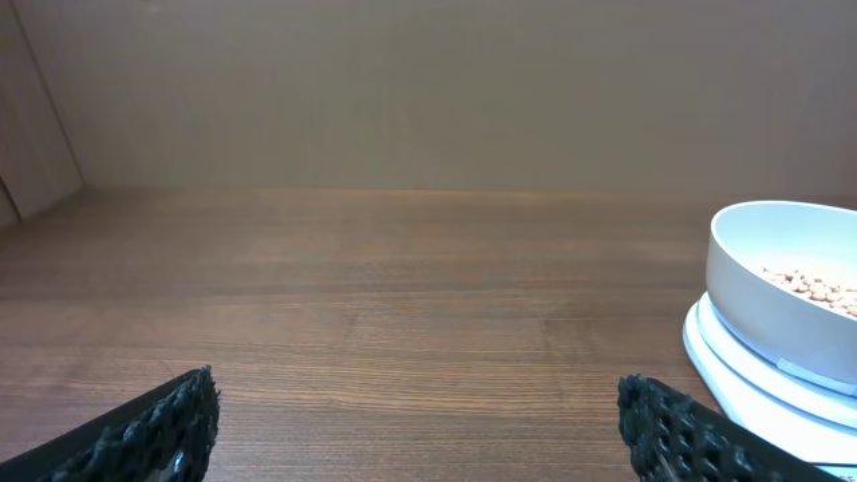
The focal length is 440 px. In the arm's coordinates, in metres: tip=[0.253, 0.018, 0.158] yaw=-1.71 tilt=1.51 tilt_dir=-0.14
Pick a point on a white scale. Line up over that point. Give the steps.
White scale: pixel (798, 414)
Where the gripper would land: below the picture
Offset right in the picture ≈ 0.224 m
Offset up in the picture ≈ 0.111 m
Picture right, in the arm's axes = (cos(yaw), sin(yaw)) = (cos(-1.71), sin(-1.71)) = (-0.139, -0.990)
Picture up, in the arm's axes = (-sin(yaw), cos(yaw)) = (0.990, -0.139)
Move = offset right · picture right + offset up · picture up = 0.224 · (-0.139, -0.990) + 0.111 · (0.990, -0.139) = (0.079, -0.237) m
New position = tip + move = (0.253, 0.018) + (0.079, -0.237) = (0.332, -0.219) m
Distance to move = √(0.079² + (-0.237)²) = 0.250 m
Lined up before the move (within 0.02 m)? 0.250 ≥ 0.02, so no
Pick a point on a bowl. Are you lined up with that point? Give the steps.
Bowl: pixel (769, 233)
Where the gripper would land: below the picture
Offset right in the picture ≈ 0.273 m
Offset up in the picture ≈ 0.242 m
Picture right, in the arm's axes = (cos(yaw), sin(yaw)) = (cos(-1.71), sin(-1.71)) = (-0.139, -0.990)
Picture up, in the arm's axes = (-sin(yaw), cos(yaw)) = (0.990, -0.139)
Move = offset right · picture right + offset up · picture up = 0.273 · (-0.139, -0.990) + 0.242 · (0.990, -0.139) = (0.202, -0.304) m
New position = tip + move = (0.253, 0.018) + (0.202, -0.304) = (0.455, -0.286) m
Distance to move = √(0.202² + (-0.304)²) = 0.365 m
Lined up (within 0.02 m)? 0.365 ≥ 0.02, so no
